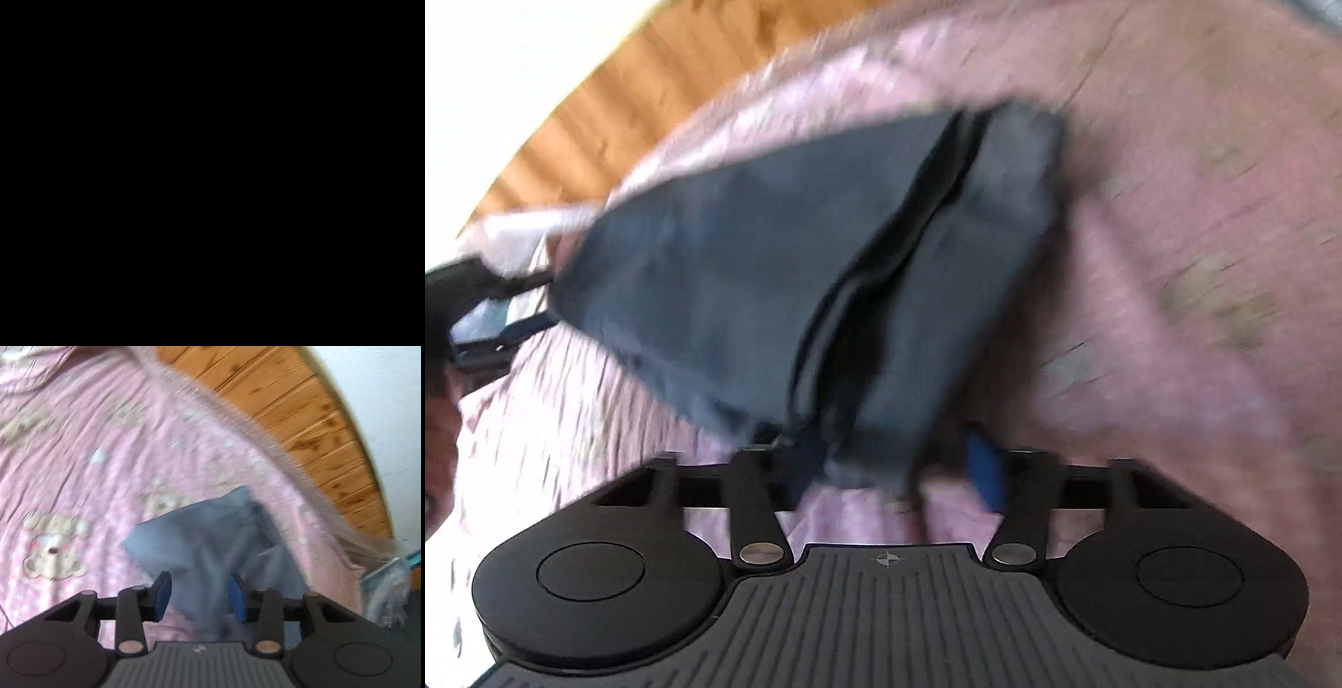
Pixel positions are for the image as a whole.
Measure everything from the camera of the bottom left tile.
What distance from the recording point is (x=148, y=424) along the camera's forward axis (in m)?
0.271

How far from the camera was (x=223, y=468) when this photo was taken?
36.6cm

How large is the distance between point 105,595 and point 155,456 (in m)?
0.172

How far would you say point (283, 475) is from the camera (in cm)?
51.4

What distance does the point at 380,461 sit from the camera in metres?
0.470

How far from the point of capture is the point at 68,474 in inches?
6.79

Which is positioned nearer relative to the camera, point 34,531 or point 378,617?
point 34,531

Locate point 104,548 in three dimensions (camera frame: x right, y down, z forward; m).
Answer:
(-0.089, 0.027, 0.178)

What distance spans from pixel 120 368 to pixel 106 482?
185mm

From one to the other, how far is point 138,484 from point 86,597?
0.169m

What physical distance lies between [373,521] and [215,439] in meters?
0.633

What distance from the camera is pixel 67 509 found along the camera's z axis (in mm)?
162

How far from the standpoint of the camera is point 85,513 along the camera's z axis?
17.4cm

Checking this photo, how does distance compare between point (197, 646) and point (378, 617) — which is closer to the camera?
point (197, 646)

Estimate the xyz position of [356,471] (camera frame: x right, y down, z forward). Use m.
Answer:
(0.377, -0.119, 0.501)

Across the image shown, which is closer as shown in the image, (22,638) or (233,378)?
(22,638)

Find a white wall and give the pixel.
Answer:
[384,377]

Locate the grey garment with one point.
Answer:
(214, 538)

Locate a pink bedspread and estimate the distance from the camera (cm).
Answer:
[53, 445], 16.7 cm

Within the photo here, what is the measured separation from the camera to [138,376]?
0.280 metres
